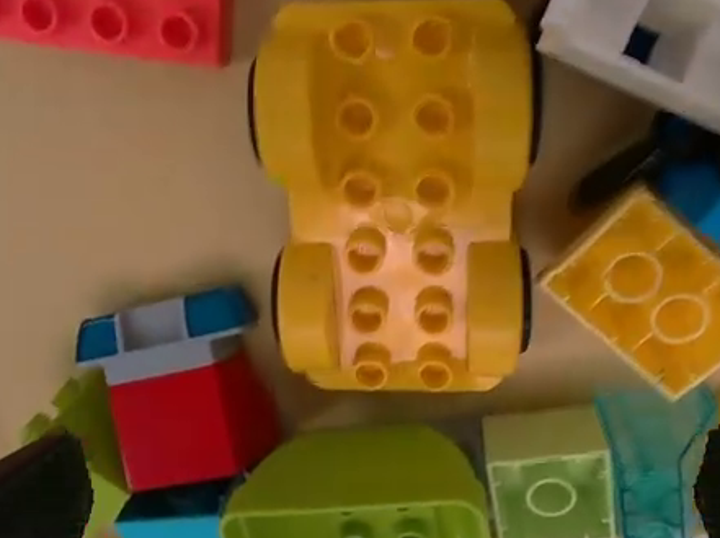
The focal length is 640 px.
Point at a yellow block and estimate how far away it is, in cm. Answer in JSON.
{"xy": [642, 282], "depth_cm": 14.9}
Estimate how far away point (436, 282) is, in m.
0.15
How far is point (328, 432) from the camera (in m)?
0.18
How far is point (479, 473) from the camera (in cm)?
18.3
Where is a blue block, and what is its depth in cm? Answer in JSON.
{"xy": [167, 527], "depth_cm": 17.6}
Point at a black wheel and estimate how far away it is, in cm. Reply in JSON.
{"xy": [526, 260], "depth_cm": 15.3}
